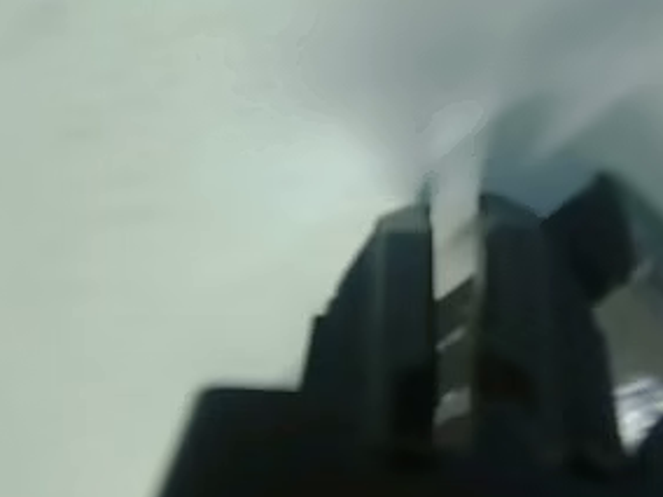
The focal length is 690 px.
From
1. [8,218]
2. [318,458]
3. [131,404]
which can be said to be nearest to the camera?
[318,458]

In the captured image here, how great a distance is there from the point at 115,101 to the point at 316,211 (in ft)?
0.114

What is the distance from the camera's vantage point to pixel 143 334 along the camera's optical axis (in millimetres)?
147

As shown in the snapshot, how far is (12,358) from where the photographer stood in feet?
0.515

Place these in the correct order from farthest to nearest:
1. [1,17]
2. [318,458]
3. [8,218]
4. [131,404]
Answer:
[131,404], [8,218], [1,17], [318,458]

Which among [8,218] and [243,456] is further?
[8,218]

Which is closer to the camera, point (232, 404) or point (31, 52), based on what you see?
point (232, 404)

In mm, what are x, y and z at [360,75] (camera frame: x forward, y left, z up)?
(104, -4, 26)

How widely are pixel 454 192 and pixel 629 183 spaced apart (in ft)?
0.093

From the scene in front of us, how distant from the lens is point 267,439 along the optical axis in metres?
0.055

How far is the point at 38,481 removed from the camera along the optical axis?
0.188 m

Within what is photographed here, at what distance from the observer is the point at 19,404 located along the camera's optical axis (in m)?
0.167

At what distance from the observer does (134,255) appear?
0.438ft

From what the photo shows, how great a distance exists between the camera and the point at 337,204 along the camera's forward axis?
119 mm

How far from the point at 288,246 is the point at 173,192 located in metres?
0.021

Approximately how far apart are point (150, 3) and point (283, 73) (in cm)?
2.0

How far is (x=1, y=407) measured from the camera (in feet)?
0.555

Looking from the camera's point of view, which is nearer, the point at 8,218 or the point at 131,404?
the point at 8,218

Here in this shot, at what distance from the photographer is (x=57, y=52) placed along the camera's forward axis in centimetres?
11.0

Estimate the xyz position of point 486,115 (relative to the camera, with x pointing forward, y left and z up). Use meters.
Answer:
(0.104, -0.024, 0.020)

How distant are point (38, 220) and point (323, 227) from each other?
50 mm

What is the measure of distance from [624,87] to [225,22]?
5.8 cm

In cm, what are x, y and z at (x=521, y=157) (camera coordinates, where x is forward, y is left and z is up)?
(10.7, -3.0, 1.5)
